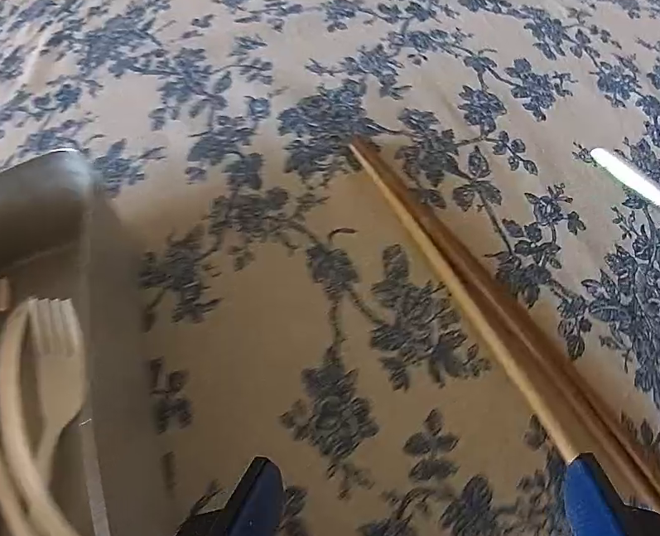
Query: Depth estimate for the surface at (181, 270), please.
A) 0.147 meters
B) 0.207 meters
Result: B)
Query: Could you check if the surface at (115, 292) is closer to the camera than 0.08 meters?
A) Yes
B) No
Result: B)
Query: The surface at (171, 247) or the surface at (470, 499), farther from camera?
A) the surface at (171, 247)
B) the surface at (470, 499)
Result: A)
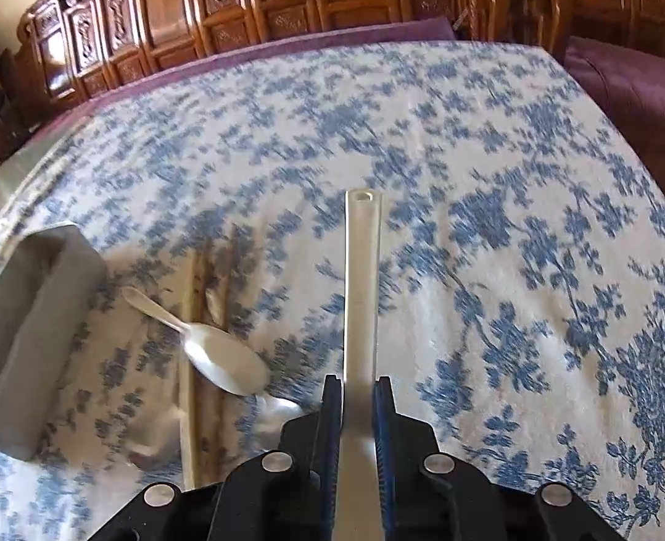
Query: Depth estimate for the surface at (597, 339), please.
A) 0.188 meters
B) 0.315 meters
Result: A)
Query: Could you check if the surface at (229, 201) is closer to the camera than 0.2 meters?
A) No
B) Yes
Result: A)
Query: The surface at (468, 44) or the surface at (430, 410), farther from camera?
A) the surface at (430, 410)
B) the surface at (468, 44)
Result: B)
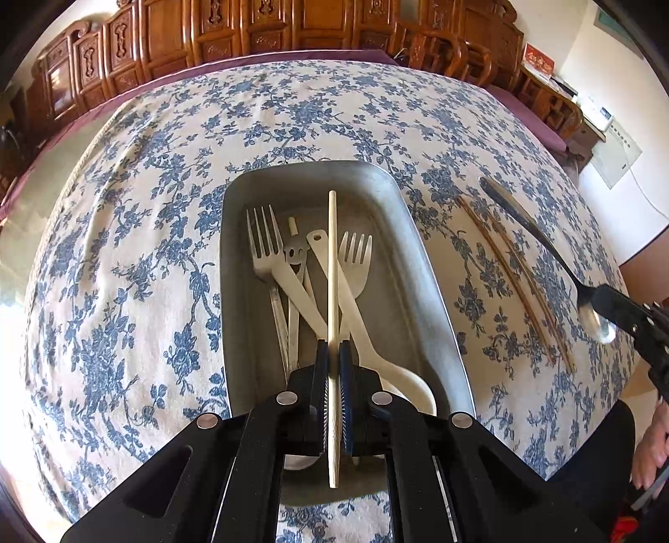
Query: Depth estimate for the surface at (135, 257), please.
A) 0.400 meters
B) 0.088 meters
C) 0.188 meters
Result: C)
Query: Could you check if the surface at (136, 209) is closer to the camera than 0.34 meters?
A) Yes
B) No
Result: A)
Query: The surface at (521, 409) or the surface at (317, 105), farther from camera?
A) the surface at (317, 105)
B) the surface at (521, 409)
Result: A)
